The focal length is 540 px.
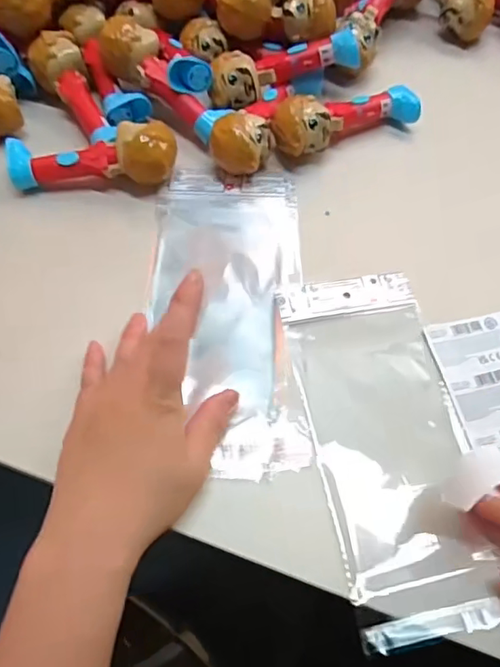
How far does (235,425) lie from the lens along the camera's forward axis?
342 mm

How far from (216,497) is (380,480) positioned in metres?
0.101

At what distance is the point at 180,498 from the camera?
0.302m

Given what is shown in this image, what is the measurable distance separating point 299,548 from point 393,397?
0.375 feet

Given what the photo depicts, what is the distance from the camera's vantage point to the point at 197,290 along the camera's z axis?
31.3 cm

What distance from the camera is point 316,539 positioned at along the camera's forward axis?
12.20 inches

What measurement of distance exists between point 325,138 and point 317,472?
267mm

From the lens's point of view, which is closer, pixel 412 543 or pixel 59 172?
pixel 412 543

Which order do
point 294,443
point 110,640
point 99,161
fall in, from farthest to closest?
point 99,161, point 294,443, point 110,640

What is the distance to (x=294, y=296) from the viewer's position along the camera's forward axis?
1.271 ft

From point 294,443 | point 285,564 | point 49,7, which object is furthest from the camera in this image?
point 49,7

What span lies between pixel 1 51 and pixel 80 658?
1.465 ft

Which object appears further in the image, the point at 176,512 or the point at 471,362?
the point at 471,362

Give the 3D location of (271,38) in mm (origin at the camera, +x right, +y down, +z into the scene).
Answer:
(19, -255, 485)

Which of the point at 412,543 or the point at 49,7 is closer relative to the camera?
the point at 412,543

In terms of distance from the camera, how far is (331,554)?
0.306m

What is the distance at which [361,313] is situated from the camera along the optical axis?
38.2cm

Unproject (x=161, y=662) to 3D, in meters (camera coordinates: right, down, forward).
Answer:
(-0.127, 0.473, 0.753)

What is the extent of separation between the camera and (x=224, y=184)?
441 millimetres

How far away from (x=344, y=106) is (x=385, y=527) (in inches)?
13.07

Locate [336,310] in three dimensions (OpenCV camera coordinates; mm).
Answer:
(62, -16, 382)

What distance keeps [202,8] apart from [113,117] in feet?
0.427

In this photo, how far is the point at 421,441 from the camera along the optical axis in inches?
13.10
